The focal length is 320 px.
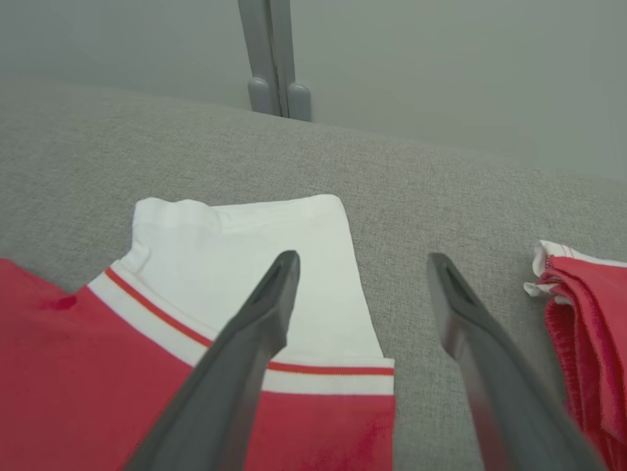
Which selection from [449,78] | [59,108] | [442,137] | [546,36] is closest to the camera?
[59,108]

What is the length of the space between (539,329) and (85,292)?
0.244 metres

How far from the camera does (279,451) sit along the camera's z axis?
136 millimetres

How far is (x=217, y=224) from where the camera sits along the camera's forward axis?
0.678 ft

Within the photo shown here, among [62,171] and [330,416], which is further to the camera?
[62,171]

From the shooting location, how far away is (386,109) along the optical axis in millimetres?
541

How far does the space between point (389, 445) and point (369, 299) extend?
0.070 meters

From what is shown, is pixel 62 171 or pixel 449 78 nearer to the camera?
pixel 62 171

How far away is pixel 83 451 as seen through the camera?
13.8 centimetres

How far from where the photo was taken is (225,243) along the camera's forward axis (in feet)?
0.658

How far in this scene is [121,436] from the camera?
0.460 feet

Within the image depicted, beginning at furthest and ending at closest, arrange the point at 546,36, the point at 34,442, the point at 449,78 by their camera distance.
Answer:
1. the point at 449,78
2. the point at 546,36
3. the point at 34,442

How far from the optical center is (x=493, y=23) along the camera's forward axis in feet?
1.309

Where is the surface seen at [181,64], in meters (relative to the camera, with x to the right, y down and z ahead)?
(-0.225, -0.293, 0.572)

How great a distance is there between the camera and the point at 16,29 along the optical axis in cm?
58.9

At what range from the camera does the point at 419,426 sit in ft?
0.474

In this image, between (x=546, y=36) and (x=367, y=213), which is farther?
(x=546, y=36)

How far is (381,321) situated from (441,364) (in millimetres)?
38

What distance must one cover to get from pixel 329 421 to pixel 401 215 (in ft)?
0.443

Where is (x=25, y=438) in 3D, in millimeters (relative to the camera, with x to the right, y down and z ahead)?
(-121, 85, 142)

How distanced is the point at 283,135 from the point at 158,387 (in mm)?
205

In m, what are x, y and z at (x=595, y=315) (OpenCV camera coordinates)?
(0.122, 0.035, 0.124)

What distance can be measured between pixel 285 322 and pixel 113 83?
726mm
